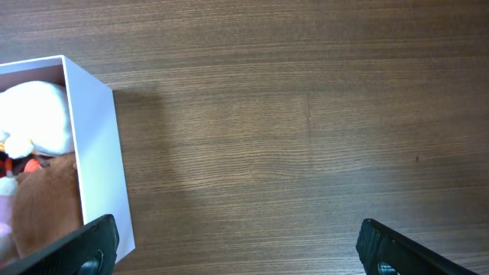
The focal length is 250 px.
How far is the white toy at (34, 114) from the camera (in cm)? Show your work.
Real size: about 6.6 cm
Endpoints: (33, 81), (37, 152)
Apparent size = sqrt((37 - 33)^2 + (152 - 81)^2) = 71 px
Distance from the camera = focal length * real size / apparent size = 250 * 6.6 / 71 = 23.2 cm
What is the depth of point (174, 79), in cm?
30.8
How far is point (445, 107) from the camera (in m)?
0.322
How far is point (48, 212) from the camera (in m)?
0.208
